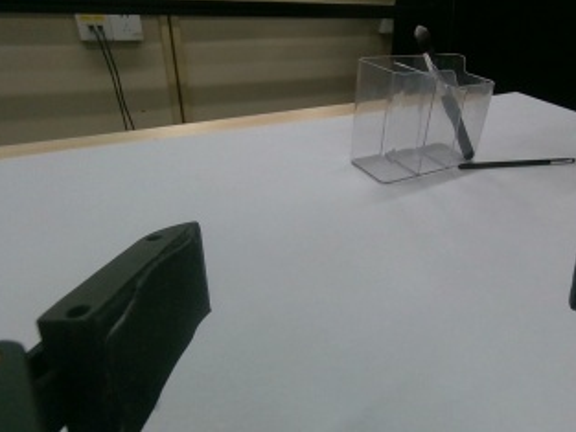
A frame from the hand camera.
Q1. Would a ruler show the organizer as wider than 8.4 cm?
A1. Yes.

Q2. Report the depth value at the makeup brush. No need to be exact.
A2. Approximately 36 cm.

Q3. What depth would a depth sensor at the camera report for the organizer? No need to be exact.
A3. It's 35 cm away.

